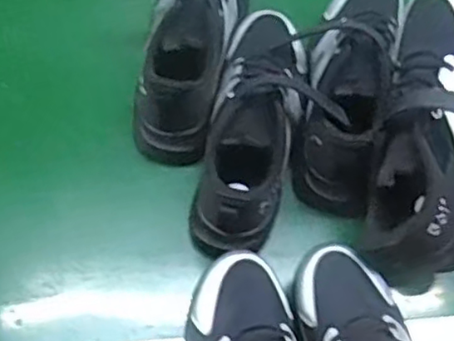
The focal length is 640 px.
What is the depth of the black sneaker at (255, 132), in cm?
62.7
